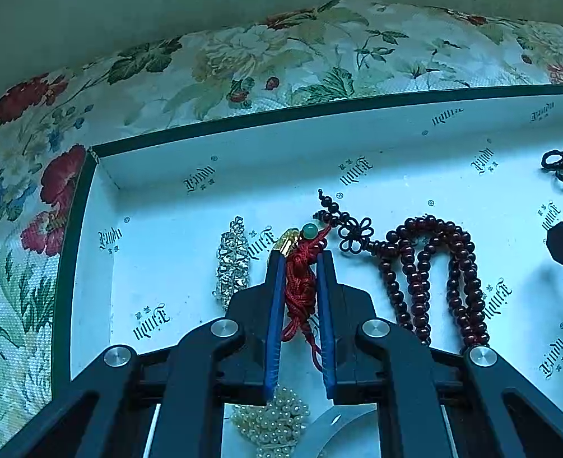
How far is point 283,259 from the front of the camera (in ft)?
0.383

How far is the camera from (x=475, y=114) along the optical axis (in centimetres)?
15.0

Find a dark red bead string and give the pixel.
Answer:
(418,294)

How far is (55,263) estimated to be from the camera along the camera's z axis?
0.159 metres

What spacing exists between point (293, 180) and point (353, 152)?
3.2cm

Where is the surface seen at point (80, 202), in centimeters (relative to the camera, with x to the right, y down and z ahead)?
(-9.1, -0.9, 13.7)

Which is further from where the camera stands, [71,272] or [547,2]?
[547,2]

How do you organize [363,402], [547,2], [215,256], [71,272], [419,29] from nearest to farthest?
[363,402] < [71,272] < [215,256] < [419,29] < [547,2]

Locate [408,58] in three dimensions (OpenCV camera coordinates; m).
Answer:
(0.088, -0.116, 0.206)

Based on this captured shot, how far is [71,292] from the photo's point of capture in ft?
0.394

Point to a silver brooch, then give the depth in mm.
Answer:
(235, 258), 143 mm

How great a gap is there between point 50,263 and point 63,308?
61 millimetres

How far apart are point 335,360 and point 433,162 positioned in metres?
0.125

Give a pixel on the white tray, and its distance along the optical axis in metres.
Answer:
(201,157), 0.156 metres

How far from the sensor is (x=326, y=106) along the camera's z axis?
145 mm

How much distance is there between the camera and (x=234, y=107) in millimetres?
205

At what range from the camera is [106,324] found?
5.42 inches

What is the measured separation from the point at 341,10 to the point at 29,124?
299 mm

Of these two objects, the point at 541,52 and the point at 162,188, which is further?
the point at 541,52

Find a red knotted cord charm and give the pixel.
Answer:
(300, 286)

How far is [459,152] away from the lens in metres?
0.162
